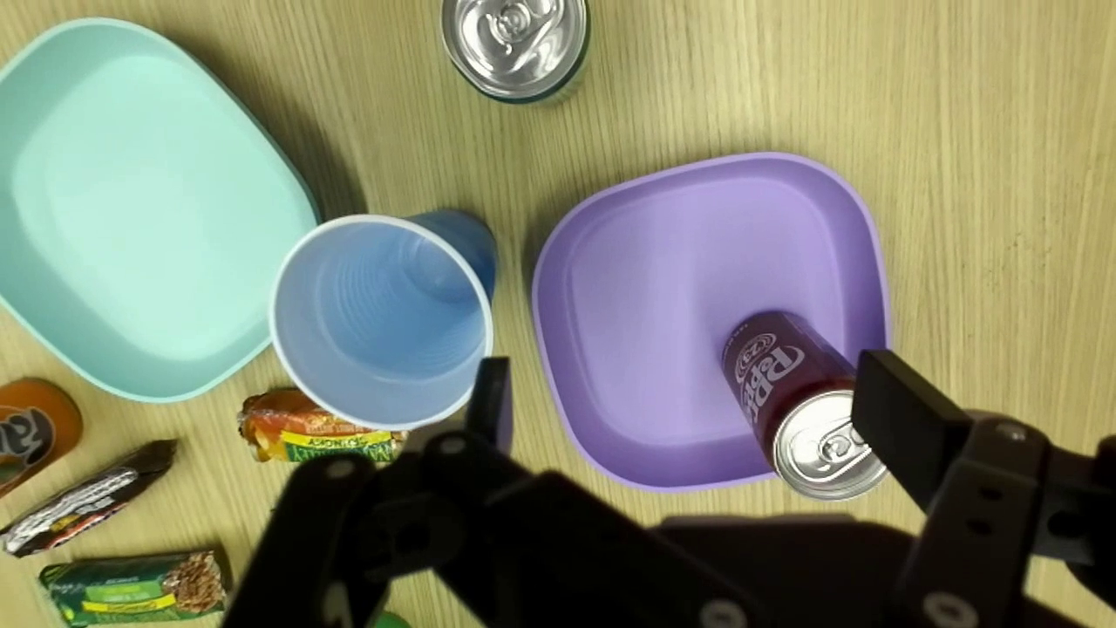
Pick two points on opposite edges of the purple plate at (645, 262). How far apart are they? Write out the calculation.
Actual size ≈ 19.0 cm
Edges: (542, 362), (887, 287)
Apparent size = √((887 − 542)² + (362 − 287)²) = 353 px
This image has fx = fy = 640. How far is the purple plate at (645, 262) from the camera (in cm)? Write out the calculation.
Depth = focal length × actual size ÷ apparent size = 640 × 19.0 ÷ 353 = 34.4 cm
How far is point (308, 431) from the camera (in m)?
0.379
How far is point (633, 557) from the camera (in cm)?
8.2
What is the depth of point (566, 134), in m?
0.343
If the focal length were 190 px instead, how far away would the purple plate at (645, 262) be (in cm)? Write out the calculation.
Depth = focal length × actual size ÷ apparent size = 190 × 19.0 ÷ 353 = 10.2 cm
